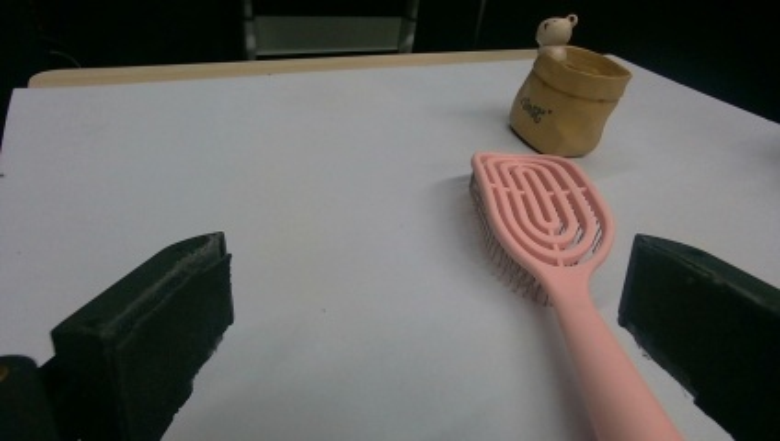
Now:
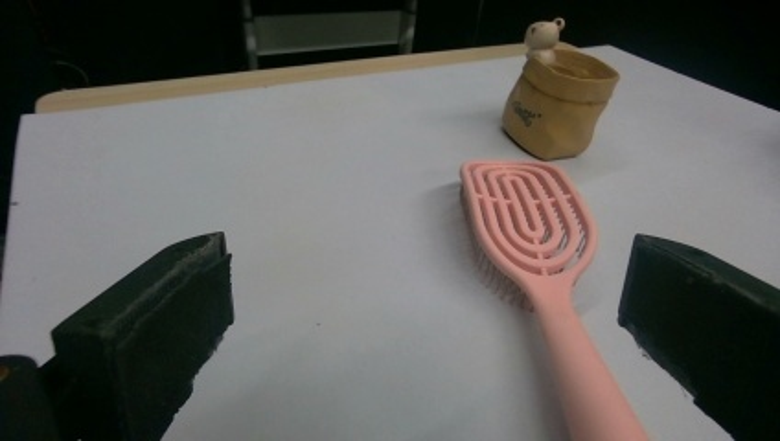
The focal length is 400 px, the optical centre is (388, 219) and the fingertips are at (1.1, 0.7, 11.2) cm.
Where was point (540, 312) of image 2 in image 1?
[557, 304]
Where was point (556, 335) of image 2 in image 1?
[576, 327]
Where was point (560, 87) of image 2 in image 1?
[572, 82]
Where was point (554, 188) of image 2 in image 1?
[568, 181]
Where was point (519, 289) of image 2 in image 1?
[534, 281]
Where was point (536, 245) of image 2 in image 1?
[551, 236]
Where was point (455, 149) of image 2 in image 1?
[462, 144]
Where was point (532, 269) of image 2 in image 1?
[548, 260]
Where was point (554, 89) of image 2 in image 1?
[566, 84]
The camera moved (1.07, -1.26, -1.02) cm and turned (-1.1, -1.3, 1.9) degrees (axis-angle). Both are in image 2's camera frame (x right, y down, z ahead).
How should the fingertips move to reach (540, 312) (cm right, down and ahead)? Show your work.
In image 1: (557, 304)
Lens distortion: small
With the camera's turn undone = (557, 304) rotated by (1.1, 1.3, -1.9) degrees = (570, 291)
Parallax in x = 570 - 540 = 30 px
Pixels from centre = 570 - 388 = 182 px
Depth = (focal length * move right - pixels from centre * move ahead) / parallax = (400 * 1.07 - 182 * (-1.02)) / 30 = (428 - (-185.64)) / 30 = 613.64 / 30 = 20.5 cm
Right of the camera = (x - centre x) * depth / focal length = (540 - 388) * 20.5 / 400 = 7.8 cm
Down from the camera = (y - centre y) * depth / focal length = (312 - 219) * 20.5 / 400 = 4.8 cm
Offset = (right, down, depth) - fingertips = (7.8, 4.8, 20.5) - (1.1, 0.7, 11.2) = (6.7, 4.1, 9.3) cm
Between the fingers? no
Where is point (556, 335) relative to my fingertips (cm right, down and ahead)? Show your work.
In image 1: (576, 327)
Lens distortion: small
With the camera's turn undone = (576, 327) rotated by (1.1, 1.3, -1.9) degrees = (590, 313)
Parallax in x = 590 - 556 = 34 px
Pixels from centre = 590 - 388 = 202 px
Depth = (focal length * move right - pixels from centre * move ahead) / parallax = (400 * 1.07 - 202 * (-1.02)) / 34 = (428 - (-206.04)) / 34 = 634.04 / 34 = 18.6 cm
Right of the camera = (x - centre x) * depth / focal length = (556 - 388) * 18.6 / 400 = 7.8 cm
Down from the camera = (y - centre y) * depth / focal length = (335 - 219) * 18.6 / 400 = 5.4 cm
Offset = (right, down, depth) - fingertips = (7.8, 5.4, 18.6) - (1.1, 0.7, 11.2) = (6.7, 4.7, 7.4) cm
Between the fingers? no
